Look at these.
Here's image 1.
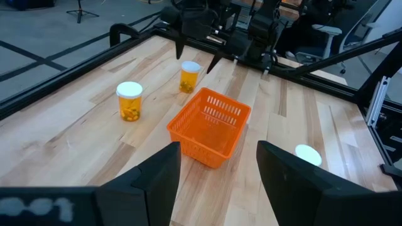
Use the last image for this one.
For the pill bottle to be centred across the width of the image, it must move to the right.
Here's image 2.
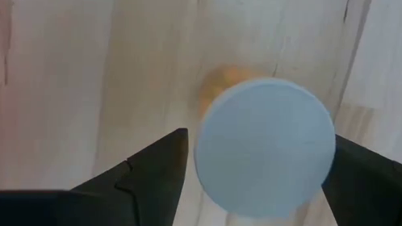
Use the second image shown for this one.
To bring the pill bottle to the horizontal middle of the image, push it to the left.
